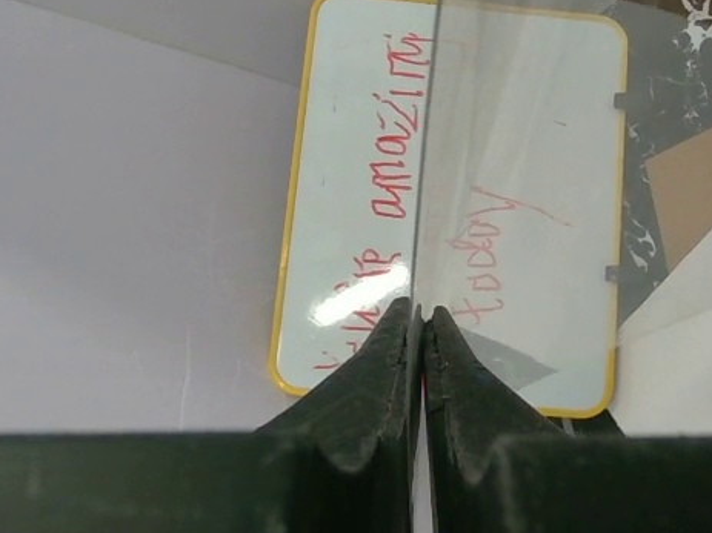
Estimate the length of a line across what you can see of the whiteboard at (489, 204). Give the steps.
Real span ~ 26.9 cm
Edges: (291, 188), (619, 216)
Span in the image = sqrt((619 - 291)**2 + (216 - 188)**2) = 329 px
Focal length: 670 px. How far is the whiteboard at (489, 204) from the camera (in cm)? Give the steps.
Distance = focal length * real span / span in the image = 670 * 26.9 / 329 = 54.8 cm
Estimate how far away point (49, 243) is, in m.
0.466
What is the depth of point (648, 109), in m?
0.543
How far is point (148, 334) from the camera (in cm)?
48.0
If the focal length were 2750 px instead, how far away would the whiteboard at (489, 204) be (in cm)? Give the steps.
Distance = focal length * real span / span in the image = 2750 * 26.9 / 329 = 224.8 cm
